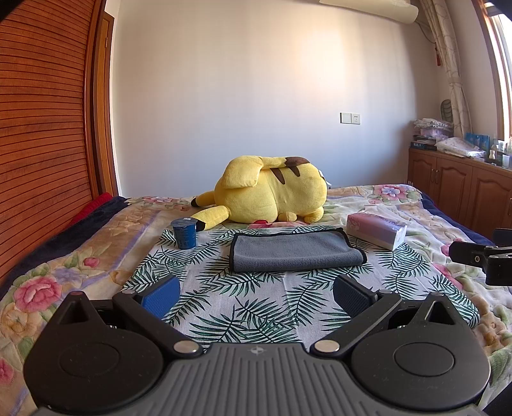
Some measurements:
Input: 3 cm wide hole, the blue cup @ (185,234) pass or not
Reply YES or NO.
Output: NO
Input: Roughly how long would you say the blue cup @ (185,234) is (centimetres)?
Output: 7.7
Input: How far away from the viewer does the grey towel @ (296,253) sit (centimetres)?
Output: 50.3
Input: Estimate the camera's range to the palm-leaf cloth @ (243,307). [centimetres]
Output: 35.8
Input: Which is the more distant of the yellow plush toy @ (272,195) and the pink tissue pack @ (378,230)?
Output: yellow plush toy
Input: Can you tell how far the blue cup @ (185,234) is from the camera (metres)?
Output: 0.537
